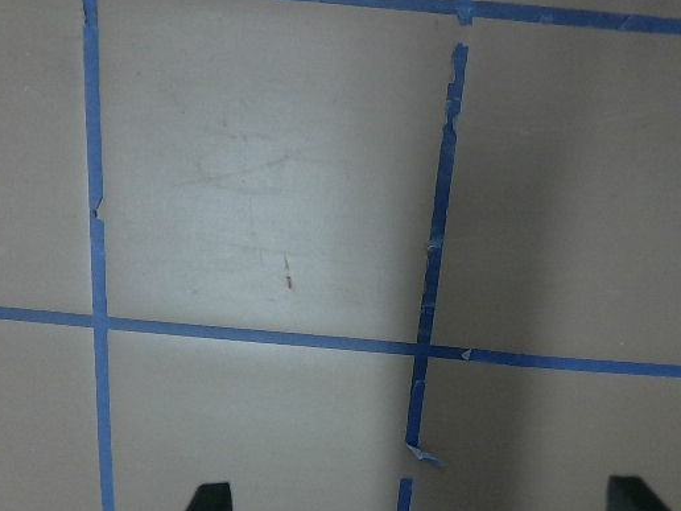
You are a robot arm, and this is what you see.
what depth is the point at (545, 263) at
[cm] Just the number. 43.2
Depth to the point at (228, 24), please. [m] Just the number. 0.403
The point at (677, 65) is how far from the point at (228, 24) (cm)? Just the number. 29.2
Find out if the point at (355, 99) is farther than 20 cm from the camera yes
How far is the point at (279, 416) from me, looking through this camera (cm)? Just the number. 47.7
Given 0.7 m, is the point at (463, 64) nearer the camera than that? yes
